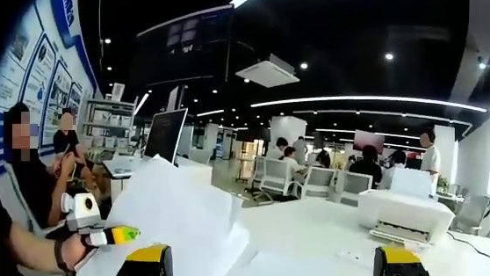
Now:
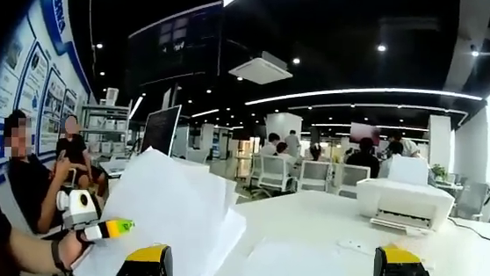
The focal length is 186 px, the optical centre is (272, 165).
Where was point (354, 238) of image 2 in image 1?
[353, 250]
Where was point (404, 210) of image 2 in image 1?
[403, 223]
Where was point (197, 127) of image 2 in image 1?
[201, 126]
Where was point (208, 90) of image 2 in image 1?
[214, 91]
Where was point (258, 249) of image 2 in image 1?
[259, 257]
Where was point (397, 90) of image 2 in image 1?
[402, 98]
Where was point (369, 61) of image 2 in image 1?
[376, 69]
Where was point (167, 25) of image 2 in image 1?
[176, 25]
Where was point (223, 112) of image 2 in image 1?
[228, 112]
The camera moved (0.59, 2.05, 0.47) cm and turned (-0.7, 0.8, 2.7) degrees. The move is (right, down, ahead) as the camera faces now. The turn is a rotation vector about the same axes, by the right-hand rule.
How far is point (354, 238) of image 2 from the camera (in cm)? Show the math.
In image 1: (353, 250)
Lens distortion: too large to triangulate
Depth by eye ≈ 48.7 cm
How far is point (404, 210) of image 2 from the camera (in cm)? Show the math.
In image 1: (403, 223)
Lens distortion: too large to triangulate
Depth by eye ≈ 58.3 cm
